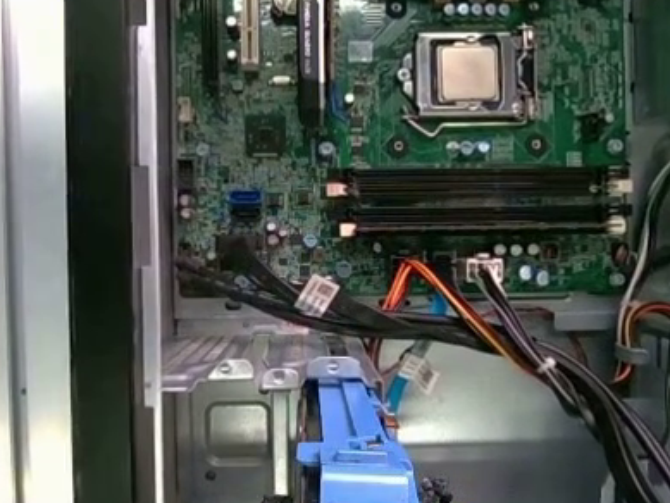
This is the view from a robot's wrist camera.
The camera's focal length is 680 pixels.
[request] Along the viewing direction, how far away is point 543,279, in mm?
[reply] ~365 mm
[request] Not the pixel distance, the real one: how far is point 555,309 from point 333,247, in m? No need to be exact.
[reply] ~0.13 m
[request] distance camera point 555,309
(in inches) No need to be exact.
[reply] ~15 in
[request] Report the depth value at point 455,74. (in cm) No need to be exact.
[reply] ~37 cm
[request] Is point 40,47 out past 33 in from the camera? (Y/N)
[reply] N
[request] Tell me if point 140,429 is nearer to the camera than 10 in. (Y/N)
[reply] Y
